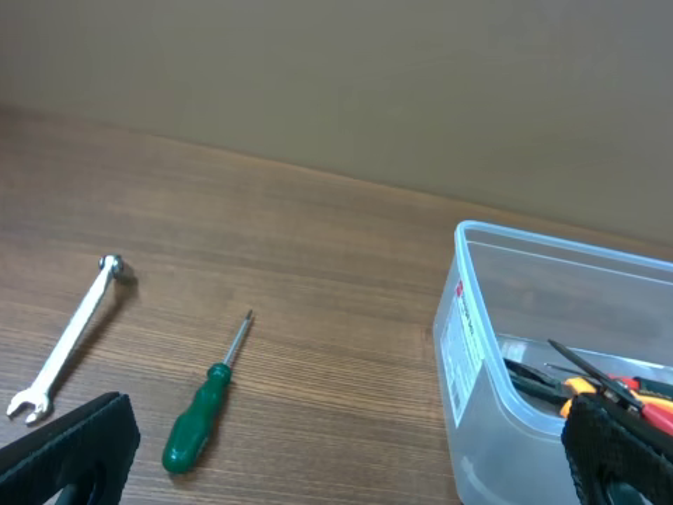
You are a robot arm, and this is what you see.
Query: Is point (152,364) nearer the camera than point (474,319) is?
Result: No
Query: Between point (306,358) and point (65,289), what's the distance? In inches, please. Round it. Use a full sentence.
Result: A string stretched from point (306,358) to point (65,289) would measure 7 inches.
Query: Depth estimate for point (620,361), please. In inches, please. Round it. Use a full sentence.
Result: The distance from the camera to point (620,361) comes out to 15 inches.
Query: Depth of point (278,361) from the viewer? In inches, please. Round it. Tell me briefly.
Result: Point (278,361) is at a depth of 13 inches.
